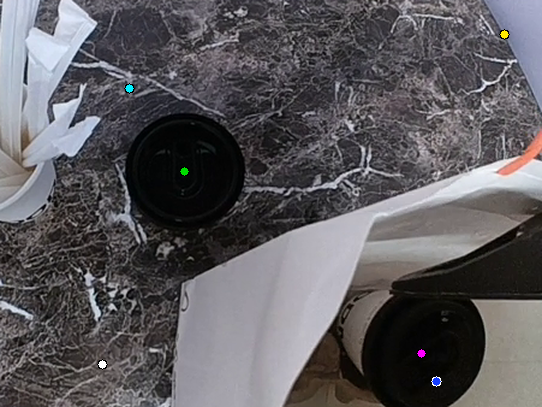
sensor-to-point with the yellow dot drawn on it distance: 63.7 cm
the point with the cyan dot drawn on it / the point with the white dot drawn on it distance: 23.7 cm
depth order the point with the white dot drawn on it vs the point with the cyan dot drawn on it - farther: the point with the cyan dot drawn on it
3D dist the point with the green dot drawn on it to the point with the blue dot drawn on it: 23.8 cm
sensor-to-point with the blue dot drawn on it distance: 23.2 cm
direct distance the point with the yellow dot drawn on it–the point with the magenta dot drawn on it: 66.7 cm
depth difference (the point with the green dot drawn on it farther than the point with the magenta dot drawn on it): 8.8 cm
